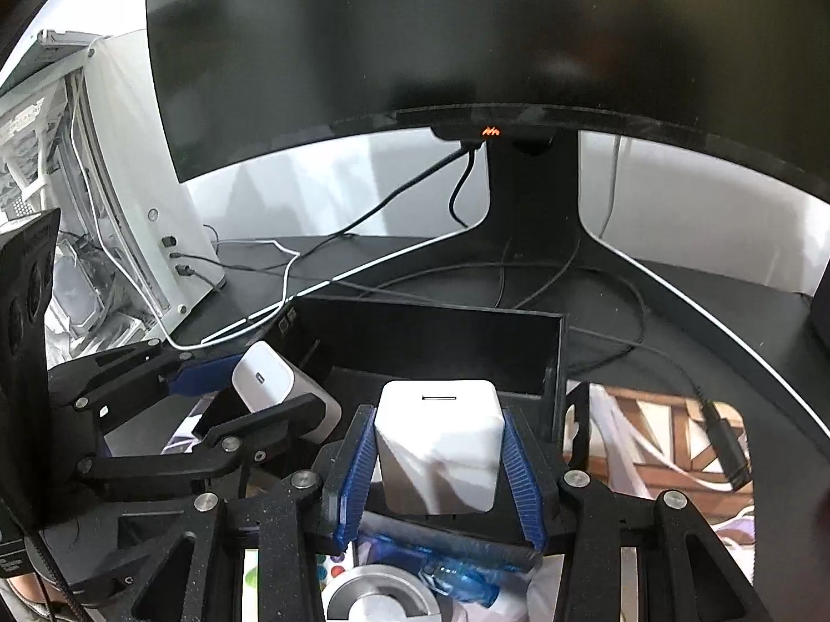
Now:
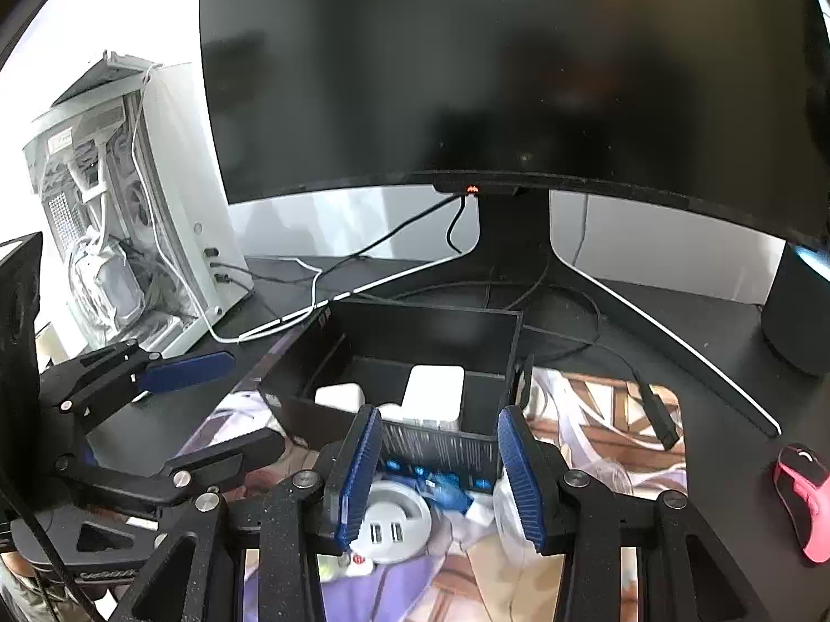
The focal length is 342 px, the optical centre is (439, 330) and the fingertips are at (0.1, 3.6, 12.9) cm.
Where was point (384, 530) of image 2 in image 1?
out of view
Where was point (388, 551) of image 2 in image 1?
out of view
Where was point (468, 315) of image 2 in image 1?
[495, 316]
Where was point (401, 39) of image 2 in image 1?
out of view
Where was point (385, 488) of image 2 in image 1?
[376, 575]
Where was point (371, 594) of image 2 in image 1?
out of view
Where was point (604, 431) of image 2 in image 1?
[663, 470]
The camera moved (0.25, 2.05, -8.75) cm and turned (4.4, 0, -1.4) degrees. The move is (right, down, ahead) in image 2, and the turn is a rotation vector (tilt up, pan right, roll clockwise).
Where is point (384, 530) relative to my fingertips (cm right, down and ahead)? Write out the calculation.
Same point in image 1: out of view, so can't triangulate
Depth: about 18.3 cm
Right of the camera: about -3.4 cm
Down from the camera: about 12.3 cm
Offset = (right, down, depth) - fingertips = (-3.4, 12.3, 18.3) - (0.1, 3.6, 12.9) = (-3.5, 8.7, 5.4) cm
Is that point where the fingertips would close? no
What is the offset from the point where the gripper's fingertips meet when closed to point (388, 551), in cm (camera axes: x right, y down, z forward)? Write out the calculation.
Same point in image 1: out of view, so can't triangulate
Depth: about 17.1 cm
Right of the camera: about -3.1 cm
Down from the camera: about 13.2 cm
Offset = (right, down, depth) - fingertips = (-3.1, 13.2, 17.1) - (0.1, 3.6, 12.9) = (-3.2, 9.6, 4.2) cm
Is that point where the fingertips would close? no
